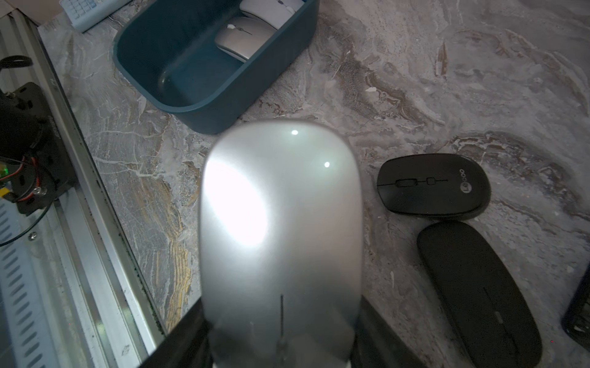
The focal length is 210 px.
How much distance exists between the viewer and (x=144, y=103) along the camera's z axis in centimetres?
29.1

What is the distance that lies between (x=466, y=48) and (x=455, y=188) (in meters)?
0.191

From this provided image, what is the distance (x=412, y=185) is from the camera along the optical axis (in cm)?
19.2

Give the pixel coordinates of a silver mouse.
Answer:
(280,223)

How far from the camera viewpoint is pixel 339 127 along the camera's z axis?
9.63 inches

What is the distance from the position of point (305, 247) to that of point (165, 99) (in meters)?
0.298

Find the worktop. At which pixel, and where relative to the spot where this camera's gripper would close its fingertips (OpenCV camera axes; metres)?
(414, 80), offset (0.160, -0.166, 0.156)

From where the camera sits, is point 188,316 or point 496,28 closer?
point 188,316

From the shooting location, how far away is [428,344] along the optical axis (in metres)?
0.175

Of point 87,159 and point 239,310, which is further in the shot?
point 87,159

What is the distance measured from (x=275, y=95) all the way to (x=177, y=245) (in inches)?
8.03

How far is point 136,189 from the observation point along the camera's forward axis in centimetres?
25.2

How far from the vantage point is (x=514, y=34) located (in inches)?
9.98

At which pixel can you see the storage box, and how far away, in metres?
[191,111], 0.197 metres

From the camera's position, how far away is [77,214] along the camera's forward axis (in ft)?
0.828

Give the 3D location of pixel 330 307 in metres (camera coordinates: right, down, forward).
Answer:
(0.015, 0.039, 0.068)

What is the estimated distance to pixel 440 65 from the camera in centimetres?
25.3

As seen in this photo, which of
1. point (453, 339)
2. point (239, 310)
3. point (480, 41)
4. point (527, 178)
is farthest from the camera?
point (480, 41)

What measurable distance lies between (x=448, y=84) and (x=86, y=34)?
1.828 ft

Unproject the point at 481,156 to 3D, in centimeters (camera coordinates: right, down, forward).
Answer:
(20.7, -2.4, 21.6)
